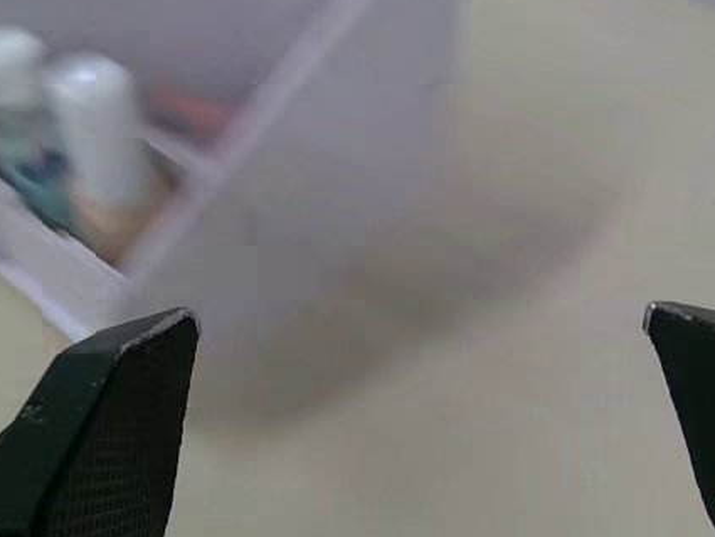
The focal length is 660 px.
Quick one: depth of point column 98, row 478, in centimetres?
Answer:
Around 6.5 centimetres.
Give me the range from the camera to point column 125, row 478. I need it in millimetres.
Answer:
About 71 millimetres from the camera.
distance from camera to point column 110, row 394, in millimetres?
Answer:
Looks like 69 millimetres.
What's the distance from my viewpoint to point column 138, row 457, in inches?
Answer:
Point column 138, row 457 sits about 3.0 inches away.
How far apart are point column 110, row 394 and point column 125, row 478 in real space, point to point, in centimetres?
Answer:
It comes to 1.0 centimetres.
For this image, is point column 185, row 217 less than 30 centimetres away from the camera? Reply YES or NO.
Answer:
YES.
